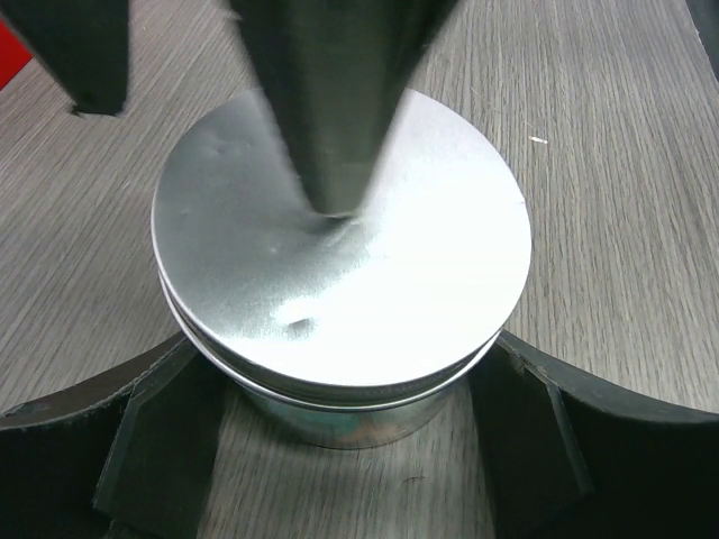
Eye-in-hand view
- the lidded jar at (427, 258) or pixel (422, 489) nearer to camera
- The lidded jar at (427, 258) is nearer the lens.
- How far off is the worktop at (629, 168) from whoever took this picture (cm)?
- The depth is 20.0 cm.
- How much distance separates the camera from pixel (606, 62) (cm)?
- It's roughly 24.7 cm from the lens.
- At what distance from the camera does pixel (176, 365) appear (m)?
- The depth is 0.101 m.
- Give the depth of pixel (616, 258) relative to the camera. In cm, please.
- Around 17.3 cm.
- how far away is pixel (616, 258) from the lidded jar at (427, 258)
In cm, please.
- ~12.1 cm
